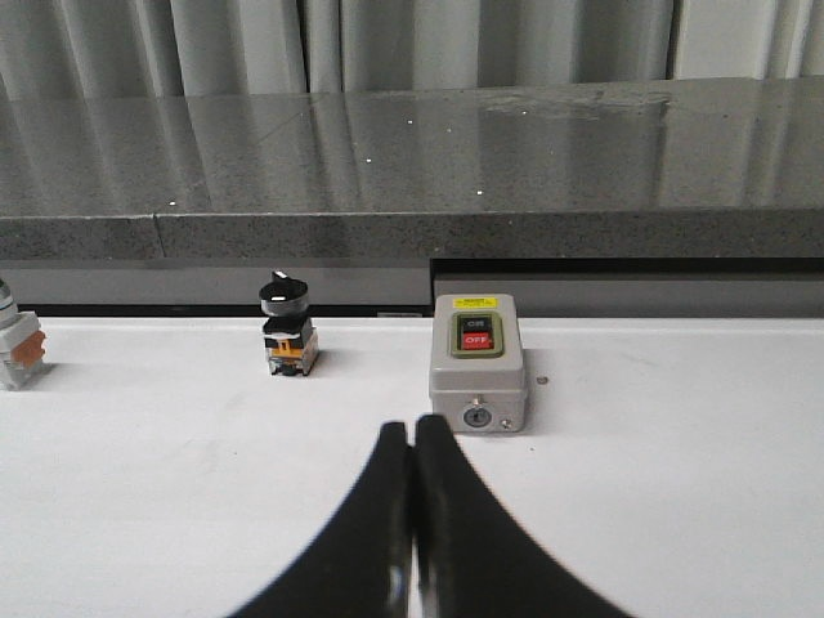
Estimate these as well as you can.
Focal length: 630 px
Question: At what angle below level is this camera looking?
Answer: About 28°

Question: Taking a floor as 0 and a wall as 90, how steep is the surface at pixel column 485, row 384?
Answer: About 87°

